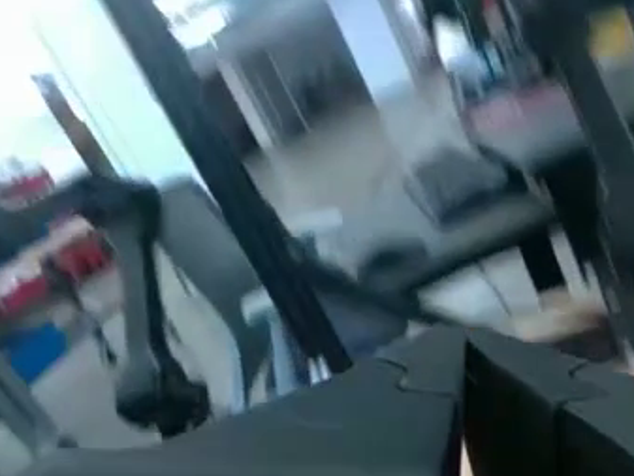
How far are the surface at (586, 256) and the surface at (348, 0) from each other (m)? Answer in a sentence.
As the crow flies, the surface at (586, 256) to the surface at (348, 0) is 4.09m.
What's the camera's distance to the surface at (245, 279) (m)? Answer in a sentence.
The camera is separated from the surface at (245, 279) by 1.80m.
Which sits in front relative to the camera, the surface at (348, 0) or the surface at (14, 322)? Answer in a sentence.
Comparing how far the surface at (348, 0) and the surface at (14, 322) are from the camera, the nearer is the surface at (14, 322).
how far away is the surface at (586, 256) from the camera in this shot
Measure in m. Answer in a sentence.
The surface at (586, 256) has a depth from the camera of 0.89m.
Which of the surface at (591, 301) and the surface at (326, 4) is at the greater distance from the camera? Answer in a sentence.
Of the surface at (591, 301) and the surface at (326, 4), the one sitting further away is the surface at (326, 4).
